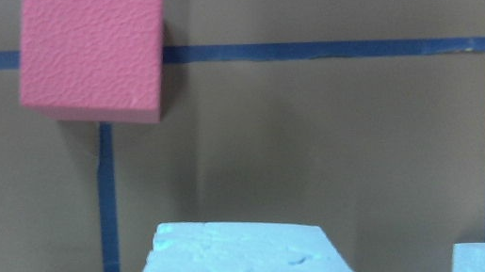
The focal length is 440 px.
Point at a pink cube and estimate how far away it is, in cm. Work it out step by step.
Location: (93, 40)
Opposite edges: (20, 45), (162, 47)
Size in the image = √((162 − 20)² + (47 − 45)²) = 142 px
Actual size ≈ 6.2 cm
Distance from the camera = focal length × actual size ÷ size in the image = 440 × 6.2 ÷ 142 = 19.2 cm
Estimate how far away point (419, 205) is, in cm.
27.6
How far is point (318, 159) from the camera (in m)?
0.27
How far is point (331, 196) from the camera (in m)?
0.27
